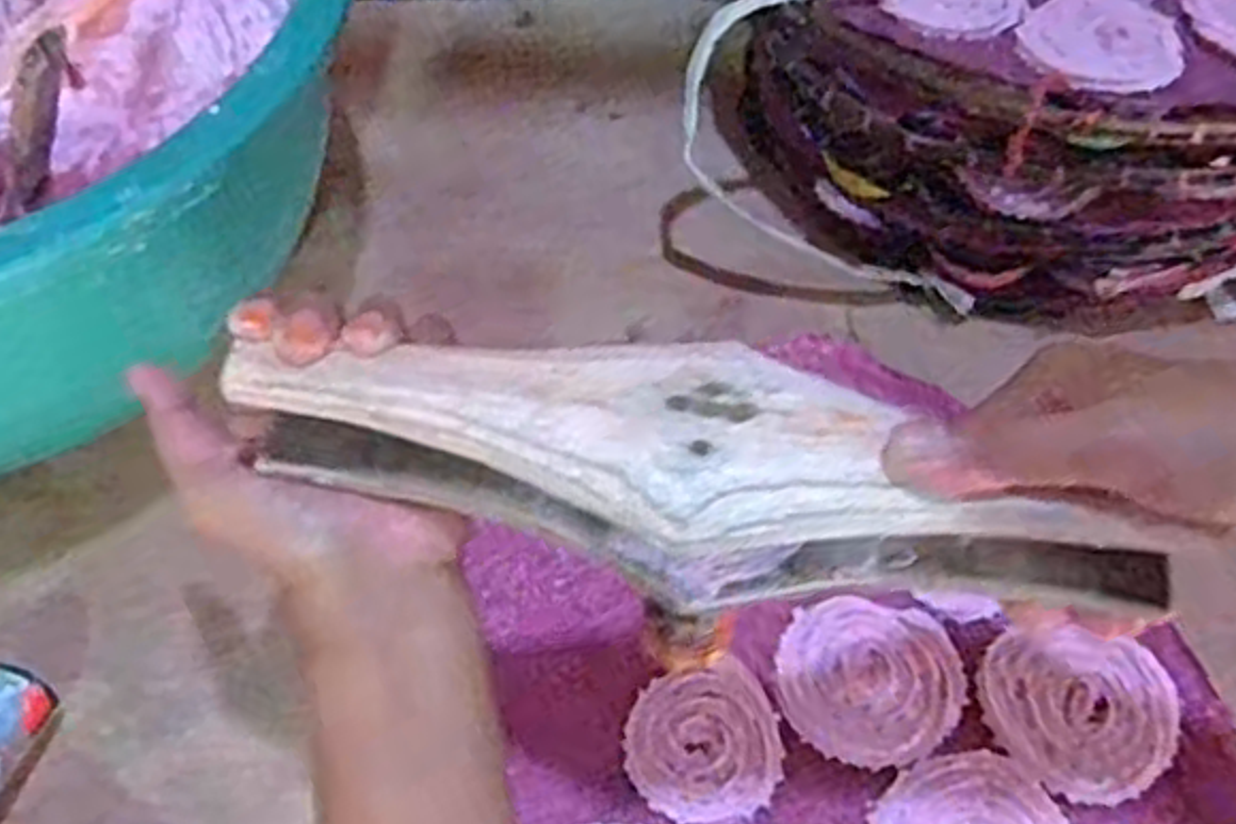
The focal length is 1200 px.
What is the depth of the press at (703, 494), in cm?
36.5
